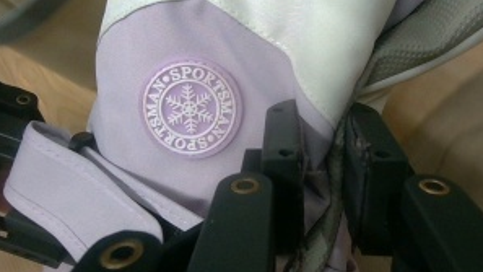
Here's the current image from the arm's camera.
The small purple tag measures 3.0 cm across.
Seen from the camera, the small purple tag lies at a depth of 11.3 cm.
